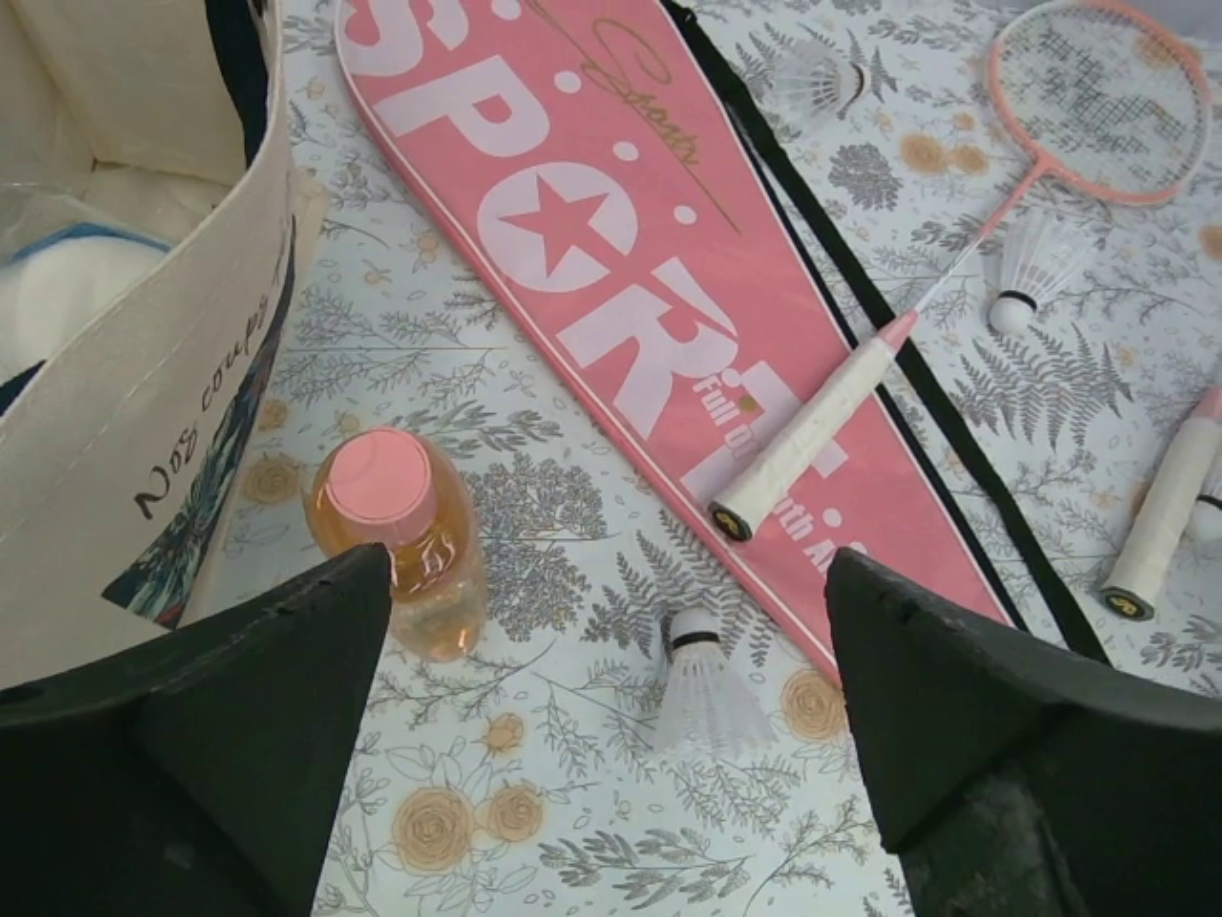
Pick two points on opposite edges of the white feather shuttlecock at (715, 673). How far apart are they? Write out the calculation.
Physical size: about 7.4 cm
Endpoints: (715, 619), (715, 755)
Apparent size = 755 - 619 = 136 px
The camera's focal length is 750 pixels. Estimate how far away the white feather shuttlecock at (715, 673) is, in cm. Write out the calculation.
Distance = focal length * physical size / apparent size = 750 * 7.4 / 136 = 40.8 cm
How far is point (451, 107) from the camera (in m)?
0.484
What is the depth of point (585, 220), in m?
0.478
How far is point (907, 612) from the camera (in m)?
0.108
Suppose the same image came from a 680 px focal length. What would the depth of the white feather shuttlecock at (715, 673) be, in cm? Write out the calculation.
Distance = focal length * physical size / apparent size = 680 * 7.4 / 136 = 37.0 cm
